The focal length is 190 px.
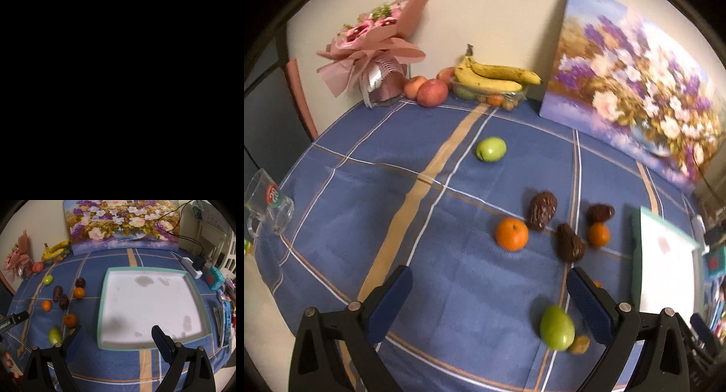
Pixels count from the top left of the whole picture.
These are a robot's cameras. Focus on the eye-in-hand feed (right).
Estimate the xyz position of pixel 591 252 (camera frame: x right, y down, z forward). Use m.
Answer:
(0.147, 0.058, 0.229)

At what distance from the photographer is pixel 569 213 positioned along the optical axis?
10.16 inches

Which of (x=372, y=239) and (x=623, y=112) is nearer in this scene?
(x=372, y=239)

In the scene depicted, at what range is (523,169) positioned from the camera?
0.291 metres

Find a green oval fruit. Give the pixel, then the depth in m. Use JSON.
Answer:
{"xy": [557, 328], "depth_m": 0.151}

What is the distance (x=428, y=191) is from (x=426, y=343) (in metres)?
0.198

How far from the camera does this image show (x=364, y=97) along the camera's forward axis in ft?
1.034

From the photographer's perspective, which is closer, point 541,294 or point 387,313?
point 387,313

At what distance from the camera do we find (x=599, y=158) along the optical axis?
0.335 metres

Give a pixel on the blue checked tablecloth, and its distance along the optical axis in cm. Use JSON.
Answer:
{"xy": [455, 302], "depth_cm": 18.5}

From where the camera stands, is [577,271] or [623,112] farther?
[623,112]

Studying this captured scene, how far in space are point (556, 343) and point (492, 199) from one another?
19.9 centimetres

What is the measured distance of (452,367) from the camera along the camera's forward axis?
0.144 m

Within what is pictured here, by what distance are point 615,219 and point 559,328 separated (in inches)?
8.30

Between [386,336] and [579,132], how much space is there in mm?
531

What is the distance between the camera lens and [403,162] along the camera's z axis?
0.906 feet

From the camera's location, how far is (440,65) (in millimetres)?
401

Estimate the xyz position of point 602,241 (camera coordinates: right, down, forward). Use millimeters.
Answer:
(157, 41, 217)

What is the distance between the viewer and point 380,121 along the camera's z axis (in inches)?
13.52
